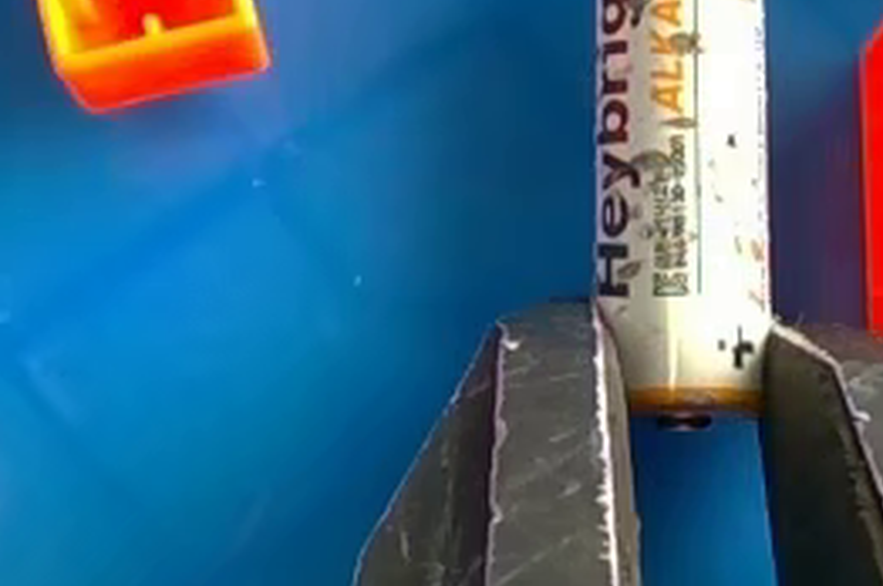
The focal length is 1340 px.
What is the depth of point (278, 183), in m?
0.124
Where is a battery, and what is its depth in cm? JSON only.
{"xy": [682, 21], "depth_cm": 11.3}
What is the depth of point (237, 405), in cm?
11.9
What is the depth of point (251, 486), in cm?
11.7
